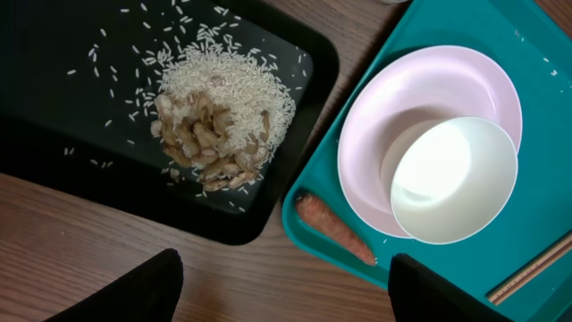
Looking down from my wrist, is the white bowl at pixel <453, 182> off to my left?
A: Yes B: No
B

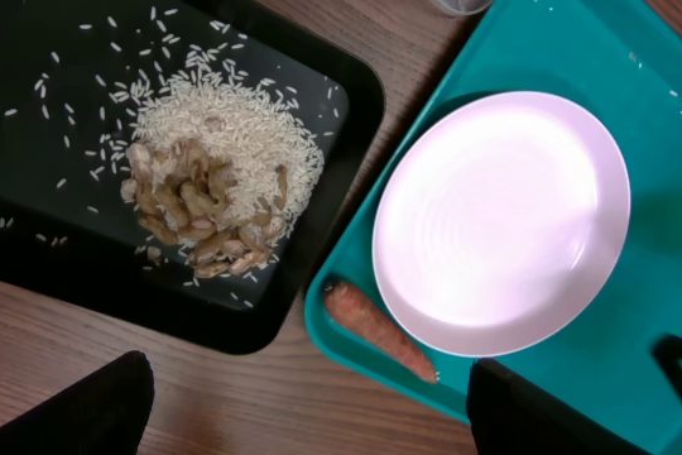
Looking down from my wrist, is the plate at pixel <505, 204> off to my left?
A: Yes B: No
B

